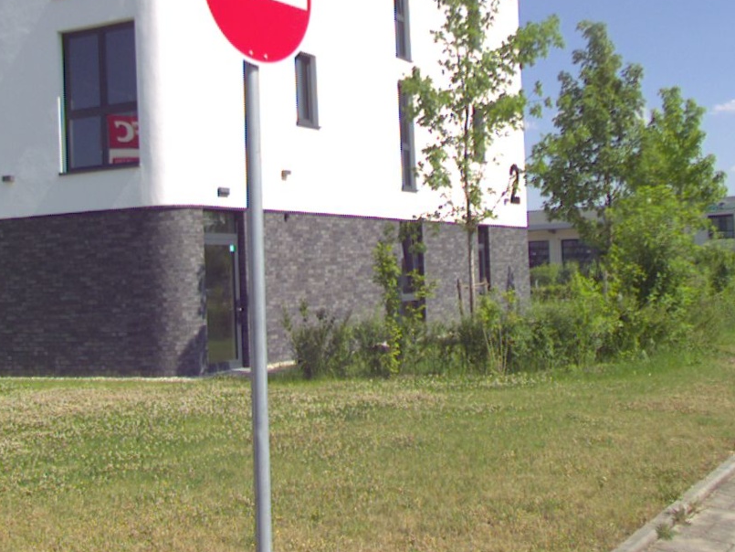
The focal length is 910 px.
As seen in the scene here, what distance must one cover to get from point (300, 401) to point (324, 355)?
8.26 feet

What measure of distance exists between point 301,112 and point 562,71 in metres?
5.89

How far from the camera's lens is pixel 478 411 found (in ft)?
30.2

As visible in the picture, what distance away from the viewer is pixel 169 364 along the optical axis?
15246mm

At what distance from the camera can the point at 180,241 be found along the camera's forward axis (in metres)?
15.4

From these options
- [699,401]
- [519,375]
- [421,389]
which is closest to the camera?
[699,401]

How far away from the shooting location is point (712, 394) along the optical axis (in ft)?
33.9

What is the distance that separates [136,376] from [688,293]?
9.04m

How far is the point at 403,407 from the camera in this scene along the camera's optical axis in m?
9.73

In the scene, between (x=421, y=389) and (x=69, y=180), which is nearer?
(x=421, y=389)

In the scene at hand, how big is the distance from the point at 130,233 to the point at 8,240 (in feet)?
8.86

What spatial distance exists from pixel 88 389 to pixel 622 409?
8.47 metres

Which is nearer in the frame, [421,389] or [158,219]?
[421,389]

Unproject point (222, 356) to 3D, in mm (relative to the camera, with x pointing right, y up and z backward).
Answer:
(-3150, -1701, -19543)

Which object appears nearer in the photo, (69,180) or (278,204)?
(69,180)

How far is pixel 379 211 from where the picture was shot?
69.5ft

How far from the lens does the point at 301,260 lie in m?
18.4

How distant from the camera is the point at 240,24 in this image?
322 centimetres

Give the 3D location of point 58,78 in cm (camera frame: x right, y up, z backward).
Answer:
(-562, 349, -1606)

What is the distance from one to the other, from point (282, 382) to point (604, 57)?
10.8m

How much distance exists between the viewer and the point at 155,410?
10656 mm

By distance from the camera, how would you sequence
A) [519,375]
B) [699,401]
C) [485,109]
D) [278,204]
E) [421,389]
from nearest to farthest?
[699,401] < [421,389] < [519,375] < [485,109] < [278,204]

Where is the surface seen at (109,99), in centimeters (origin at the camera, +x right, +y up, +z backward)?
(-471, 312, -1615)
